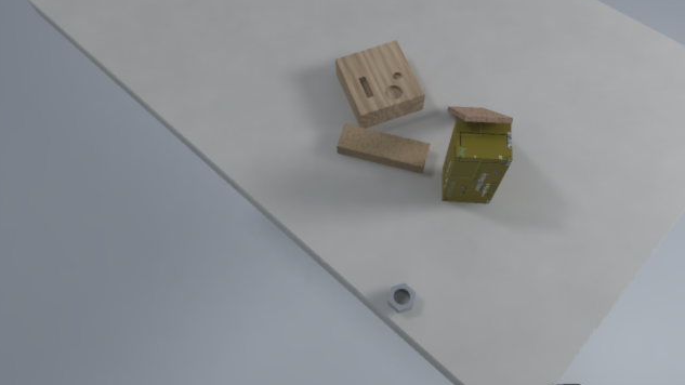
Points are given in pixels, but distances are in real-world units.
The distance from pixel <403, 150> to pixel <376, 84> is 91 millimetres.
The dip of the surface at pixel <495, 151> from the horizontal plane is 0°.
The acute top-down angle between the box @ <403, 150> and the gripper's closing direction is 19°.
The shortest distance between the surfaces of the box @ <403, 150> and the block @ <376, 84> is 7 millimetres.
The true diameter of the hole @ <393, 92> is 21 millimetres.
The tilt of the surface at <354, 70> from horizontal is 0°.
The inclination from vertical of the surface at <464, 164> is 0°.
